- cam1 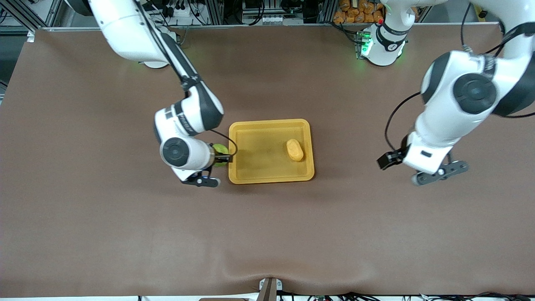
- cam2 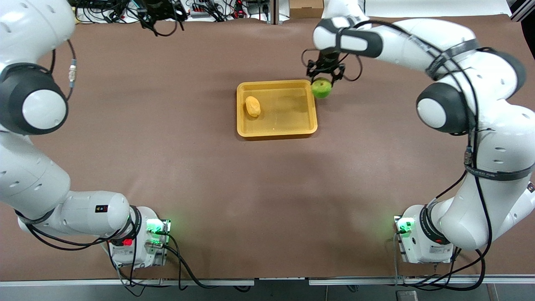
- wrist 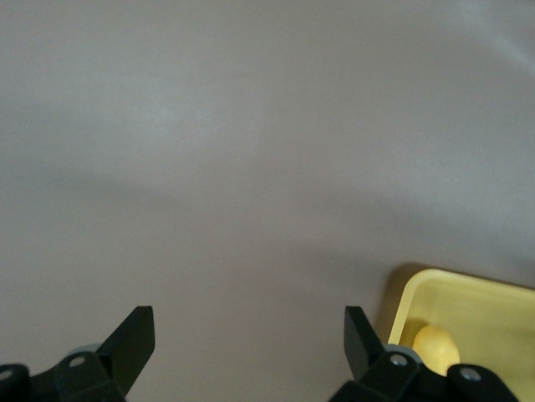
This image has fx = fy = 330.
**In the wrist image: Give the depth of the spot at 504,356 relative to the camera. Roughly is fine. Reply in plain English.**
That's 0.46 m.

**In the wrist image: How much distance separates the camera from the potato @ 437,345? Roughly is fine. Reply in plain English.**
Around 0.42 m.

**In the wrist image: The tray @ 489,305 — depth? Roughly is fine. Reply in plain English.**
Roughly 0.45 m from the viewpoint.

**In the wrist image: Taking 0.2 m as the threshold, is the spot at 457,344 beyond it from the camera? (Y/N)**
Y

